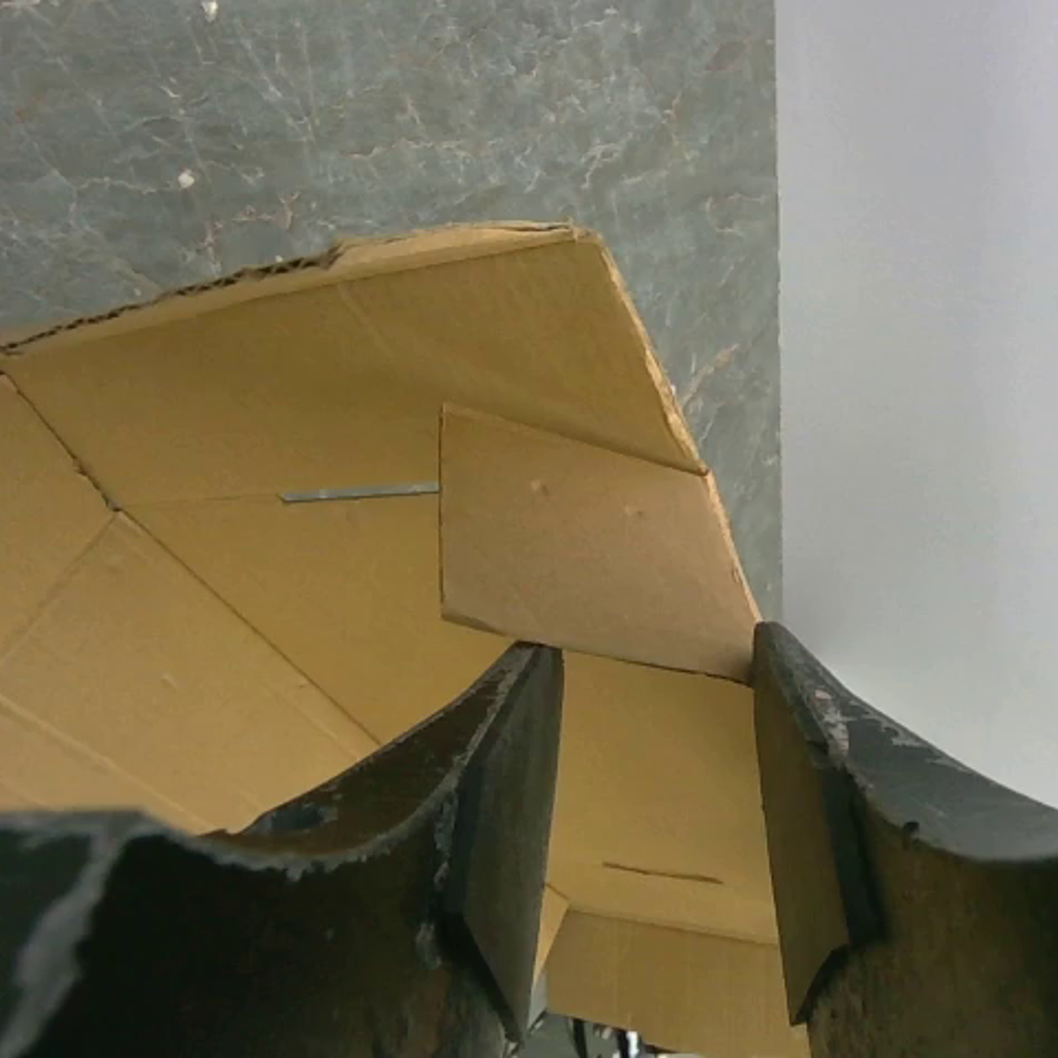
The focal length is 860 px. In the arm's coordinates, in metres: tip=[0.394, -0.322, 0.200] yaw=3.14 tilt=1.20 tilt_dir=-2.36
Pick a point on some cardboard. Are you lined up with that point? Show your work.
Cardboard: at (188, 640)
Where the gripper would land, going straight down: (645, 638)
Gap right in the picture: about 0.038 m (as if seen from straight overhead; perspective puts the point's pixel left of the landing spot)
Gap up in the picture: about -0.038 m
Picture right, in the arm's axes = (cos(yaw), sin(yaw)) = (cos(3.14), sin(3.14)) = (-1.000, 0.002)
Picture up, in the arm's axes = (-sin(yaw), cos(yaw)) = (-0.002, -1.000)
Move = gap right * picture right + gap up * picture up = 0.038 * (-1.000, 0.002) + (-0.038) * (-0.002, -1.000) = (-0.038, 0.038) m
Goal = tip + move = (0.394, -0.322) + (-0.038, 0.038) = (0.356, -0.284) m
Length of the move = sqrt((-0.038)^2 + 0.038^2) = 0.054 m
Lined up (within 0.02 m)? 0.054 >= 0.02, so no
